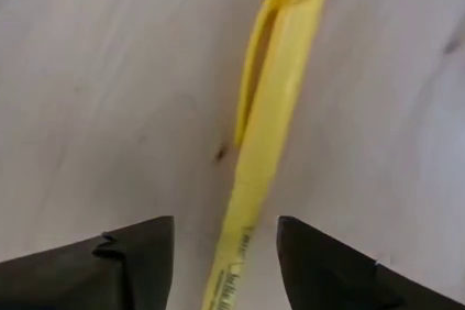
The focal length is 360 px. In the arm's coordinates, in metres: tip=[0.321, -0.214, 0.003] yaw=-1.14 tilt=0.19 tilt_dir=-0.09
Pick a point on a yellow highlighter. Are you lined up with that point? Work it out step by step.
Yellow highlighter: pixel (292, 3)
Going straight down, the gripper lands at: (211, 226)
Gap right in the picture ~ 0.019 m
Gap up in the picture ~ 0.066 m
Picture right, in the arm's axes = (cos(yaw), sin(yaw)) = (cos(-1.14), sin(-1.14)) = (0.418, -0.909)
Picture up, in the arm's axes = (-sin(yaw), cos(yaw)) = (0.909, 0.418)
Move = gap right * picture right + gap up * picture up = 0.019 * (0.418, -0.909) + 0.066 * (0.909, 0.418) = (0.068, 0.010) m
Goal = tip + move = (0.321, -0.214) + (0.068, 0.010) = (0.389, -0.204) m
Distance to move = sqrt(0.068**2 + 0.010**2) = 0.069 m
Lined up (within 0.02 m)? 0.069 >= 0.02, so no
